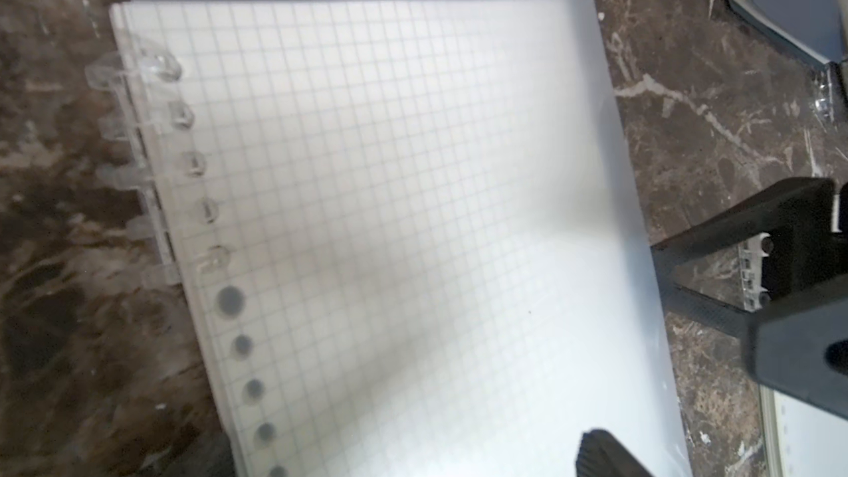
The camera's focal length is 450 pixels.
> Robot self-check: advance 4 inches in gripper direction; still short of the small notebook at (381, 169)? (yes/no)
No.
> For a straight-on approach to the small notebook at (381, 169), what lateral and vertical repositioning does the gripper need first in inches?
Left by 0.2 inches and up by 1.6 inches.
